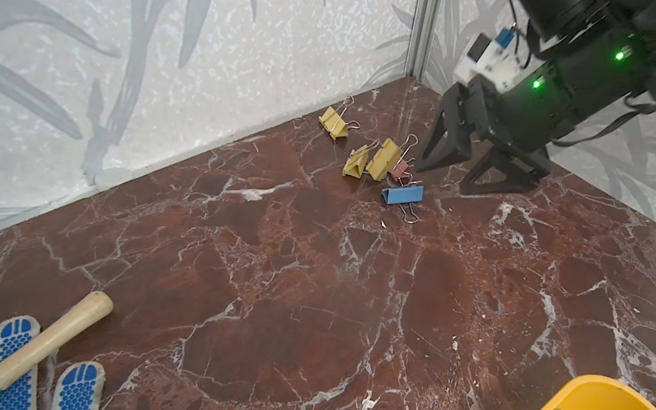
The point at 4,301 sits 38.1 cm from the camera.
Ranking the point at 162,62 and the point at 345,143 by depth, the farther comes out as the point at 345,143.
The scene depth at the point at 59,177 is 49.4 cm.
The camera's distance to the point at 181,333 comes out to 36.5 cm.
From the look of it, the point at 305,55 is 64.8 cm from the camera.
From the point at 305,55 to the point at 345,143 it is 15.4 cm.
